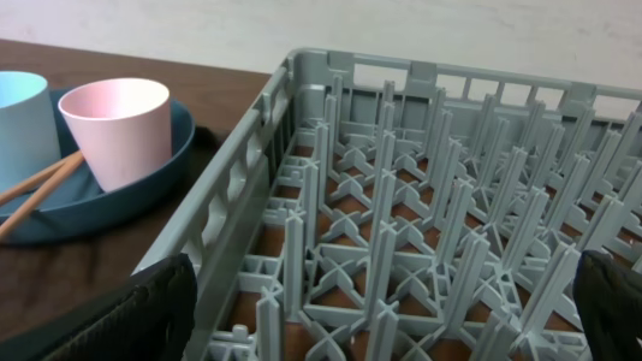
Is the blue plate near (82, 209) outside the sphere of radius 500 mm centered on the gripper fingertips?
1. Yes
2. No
2.
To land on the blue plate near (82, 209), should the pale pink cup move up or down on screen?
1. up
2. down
2.
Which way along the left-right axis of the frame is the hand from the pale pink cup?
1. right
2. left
1.
